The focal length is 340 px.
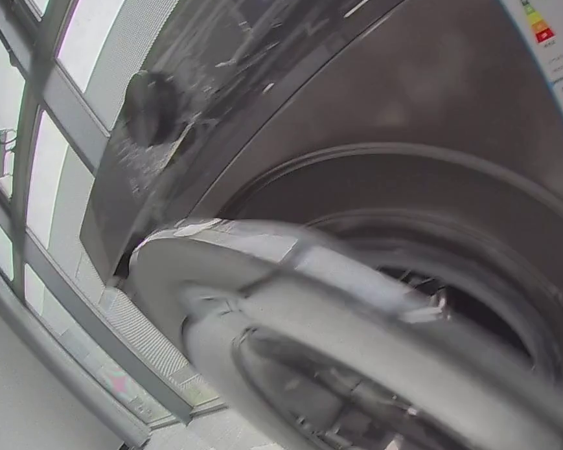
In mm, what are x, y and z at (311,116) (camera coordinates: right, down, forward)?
(17, -70, 220)

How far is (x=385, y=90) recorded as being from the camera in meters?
0.189

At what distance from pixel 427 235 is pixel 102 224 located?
0.363 metres

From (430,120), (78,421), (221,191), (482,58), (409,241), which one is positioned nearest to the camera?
(482,58)

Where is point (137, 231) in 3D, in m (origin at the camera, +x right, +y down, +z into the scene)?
(-0.153, 0.001, 0.364)

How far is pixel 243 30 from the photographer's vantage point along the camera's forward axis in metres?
0.212

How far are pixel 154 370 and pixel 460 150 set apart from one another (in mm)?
2593

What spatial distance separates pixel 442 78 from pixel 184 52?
0.176m

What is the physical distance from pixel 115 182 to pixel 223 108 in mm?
172

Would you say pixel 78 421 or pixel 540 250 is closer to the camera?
pixel 540 250

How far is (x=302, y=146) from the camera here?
0.233m

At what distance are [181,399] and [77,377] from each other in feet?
3.883

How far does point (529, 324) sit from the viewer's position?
19.3 cm

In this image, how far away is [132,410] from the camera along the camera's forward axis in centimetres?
289.8

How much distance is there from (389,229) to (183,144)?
0.171m

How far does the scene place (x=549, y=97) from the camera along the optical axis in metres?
0.141

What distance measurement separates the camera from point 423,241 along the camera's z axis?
0.220m

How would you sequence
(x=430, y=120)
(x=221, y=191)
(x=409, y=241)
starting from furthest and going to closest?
(x=221, y=191) > (x=409, y=241) > (x=430, y=120)

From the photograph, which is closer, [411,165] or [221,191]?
[411,165]

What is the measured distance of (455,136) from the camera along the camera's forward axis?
17.8 cm

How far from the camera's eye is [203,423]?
7.022 feet

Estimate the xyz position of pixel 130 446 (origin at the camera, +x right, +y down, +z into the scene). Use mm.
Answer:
(-1632, 2021, 2836)

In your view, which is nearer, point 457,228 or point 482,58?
point 482,58
